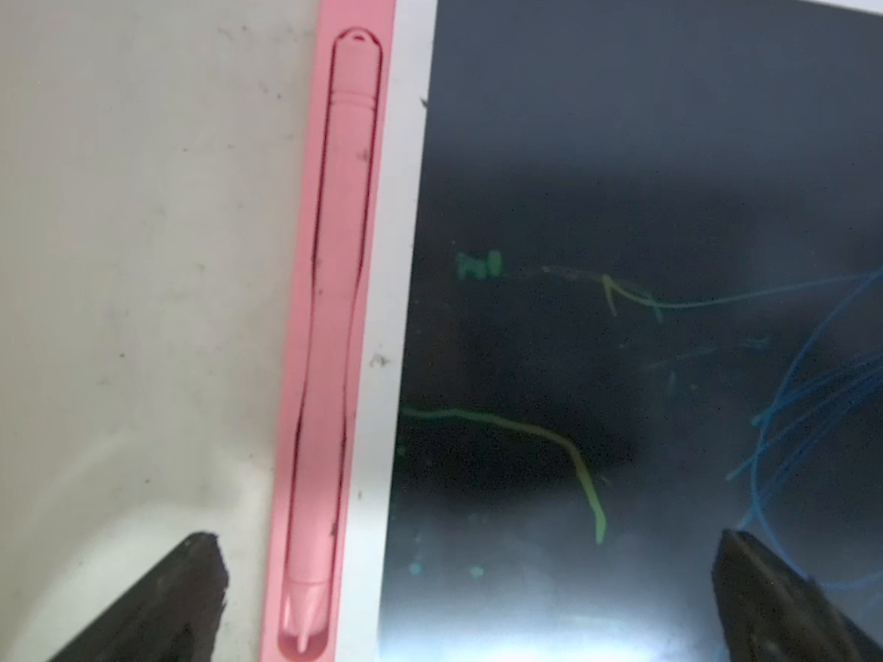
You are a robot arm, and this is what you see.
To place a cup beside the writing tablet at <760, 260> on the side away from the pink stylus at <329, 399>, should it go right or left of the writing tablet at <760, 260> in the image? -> right
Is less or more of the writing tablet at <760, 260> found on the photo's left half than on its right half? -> less
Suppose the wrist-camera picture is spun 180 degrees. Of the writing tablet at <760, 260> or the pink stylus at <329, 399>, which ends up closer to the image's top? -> the pink stylus
